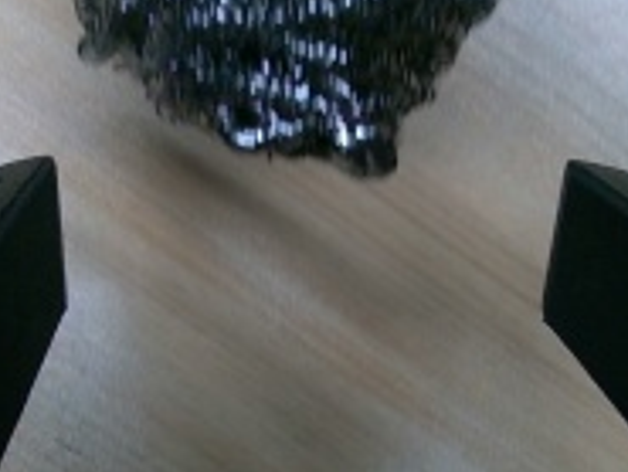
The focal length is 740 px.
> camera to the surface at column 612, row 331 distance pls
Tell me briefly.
8.8 cm or so.
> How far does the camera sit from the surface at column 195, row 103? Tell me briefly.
Close to 8.1 cm.
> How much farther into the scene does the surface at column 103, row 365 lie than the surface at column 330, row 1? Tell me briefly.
The surface at column 103, row 365 sits 4.8 cm further back.
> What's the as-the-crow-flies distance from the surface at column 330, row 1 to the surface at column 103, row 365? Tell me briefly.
I get 7.6 cm.
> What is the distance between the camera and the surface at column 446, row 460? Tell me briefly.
12.9 cm.
